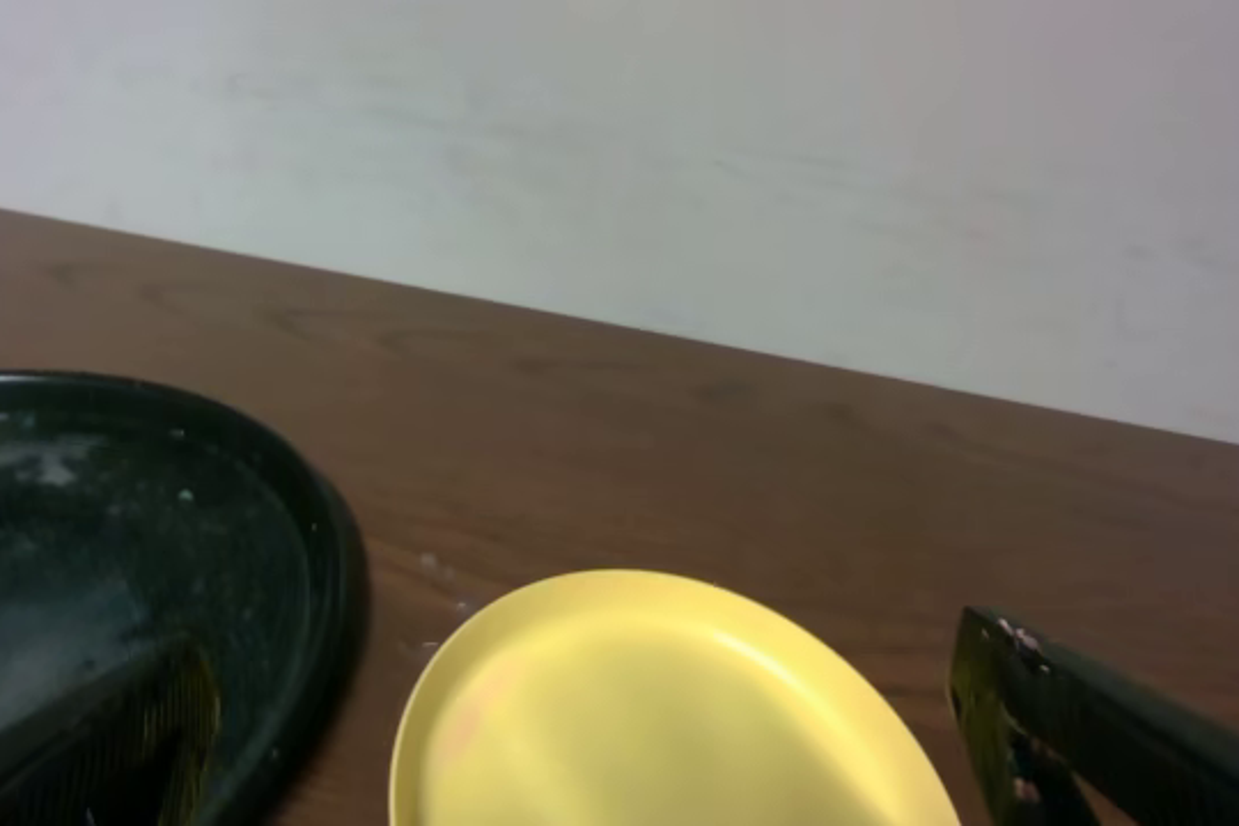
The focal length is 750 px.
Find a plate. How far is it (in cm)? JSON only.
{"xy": [629, 700], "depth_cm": 28.5}
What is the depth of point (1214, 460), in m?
0.540
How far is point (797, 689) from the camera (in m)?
0.293
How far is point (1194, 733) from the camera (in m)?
0.062
